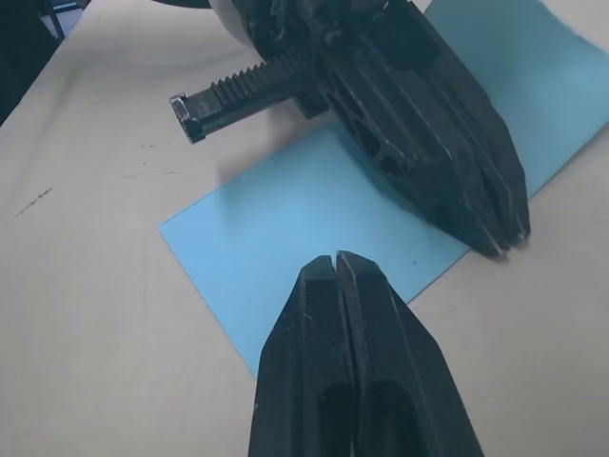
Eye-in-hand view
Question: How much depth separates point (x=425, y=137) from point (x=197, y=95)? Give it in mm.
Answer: 20 mm

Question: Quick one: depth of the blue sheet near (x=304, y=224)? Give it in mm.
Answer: 117 mm

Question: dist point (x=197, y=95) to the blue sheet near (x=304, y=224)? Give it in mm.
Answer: 52 mm

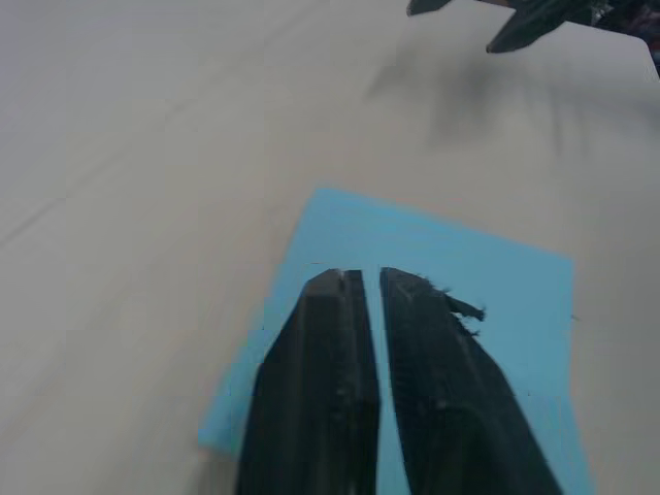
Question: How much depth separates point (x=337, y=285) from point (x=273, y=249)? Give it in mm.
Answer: 120 mm

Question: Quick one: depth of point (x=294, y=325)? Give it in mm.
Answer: 73 mm

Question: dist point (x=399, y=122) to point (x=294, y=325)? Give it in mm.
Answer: 240 mm

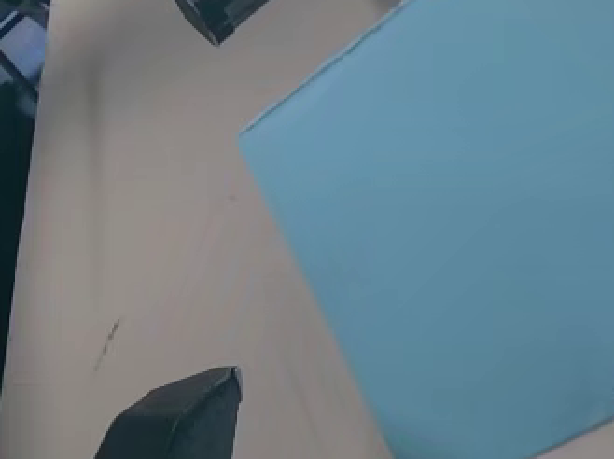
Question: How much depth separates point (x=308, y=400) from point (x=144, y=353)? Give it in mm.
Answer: 44 mm

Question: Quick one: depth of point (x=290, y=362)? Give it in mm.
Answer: 142 mm

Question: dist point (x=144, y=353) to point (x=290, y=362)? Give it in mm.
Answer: 53 mm

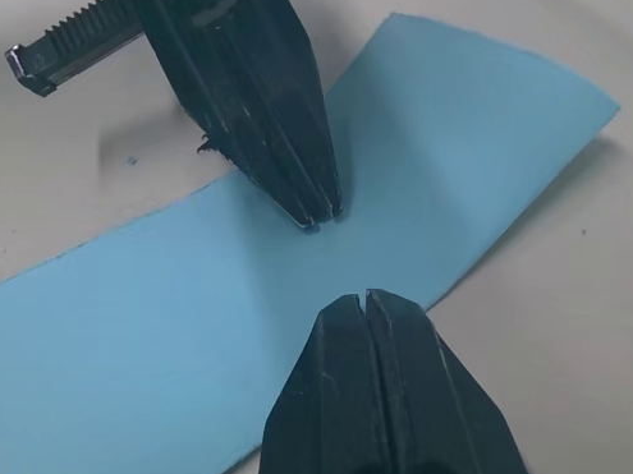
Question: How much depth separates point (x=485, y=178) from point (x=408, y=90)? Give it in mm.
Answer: 21 mm

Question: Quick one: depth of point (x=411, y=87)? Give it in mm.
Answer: 134 mm

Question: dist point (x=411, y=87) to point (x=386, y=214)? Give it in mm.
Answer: 39 mm

